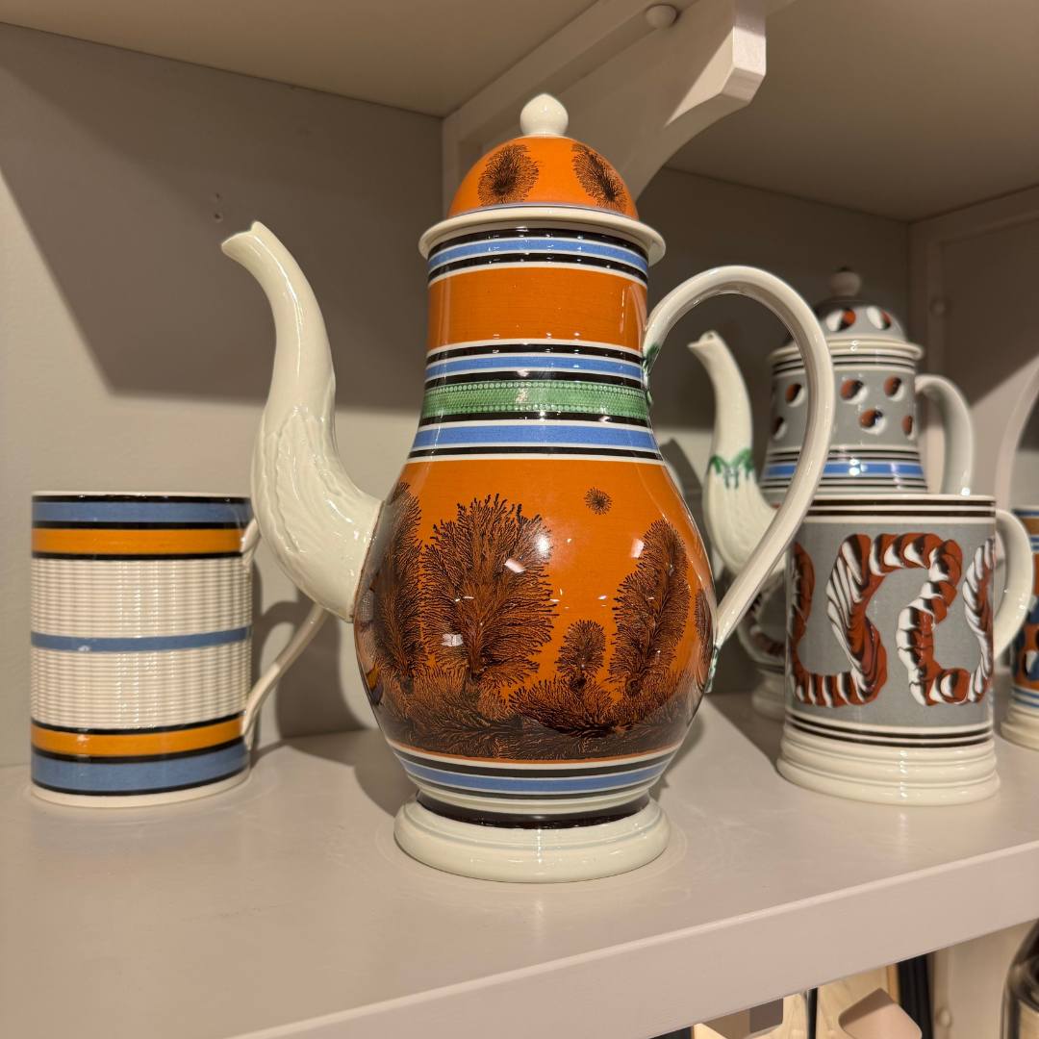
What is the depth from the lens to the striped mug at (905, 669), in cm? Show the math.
Edge pixels: (905, 496), (905, 805)
True span across the view ≈ 15.4 cm
Span in the image = 805 − 496 = 309 px
Focal length ≈ 980 px
Distance from the camera = focal length × true span ÷ span in the image = 980 × 15.4 ÷ 309 = 48.8 cm
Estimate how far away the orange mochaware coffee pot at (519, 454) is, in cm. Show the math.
Edge pixels: (534, 98), (534, 884)
True span across the view ≈ 30.9 cm
Span in the image = 884 − 98 = 786 px
Distance from the camera = focal length × true span ÷ span in the image = 980 × 30.9 ÷ 786 = 38.5 cm
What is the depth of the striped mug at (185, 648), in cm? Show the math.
Edge pixels: (177, 495), (177, 800)
True span across the view ≈ 14.7 cm
Span in the image = 800 − 495 = 305 px
Distance from the camera = focal length × true span ÷ span in the image = 980 × 14.7 ÷ 305 = 47.2 cm
